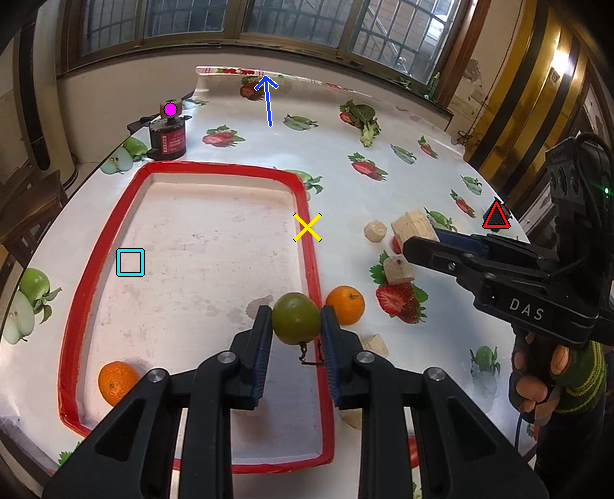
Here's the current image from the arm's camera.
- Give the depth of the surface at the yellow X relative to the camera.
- About 23.9 centimeters.
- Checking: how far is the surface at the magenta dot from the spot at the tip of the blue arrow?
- About 34.8 centimeters.
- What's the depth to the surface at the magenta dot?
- About 24.9 centimeters.
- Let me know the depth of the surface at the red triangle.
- About 39.8 centimeters.
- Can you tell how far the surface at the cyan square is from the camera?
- About 19.3 centimeters.
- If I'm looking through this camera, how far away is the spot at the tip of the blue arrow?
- About 47.7 centimeters.
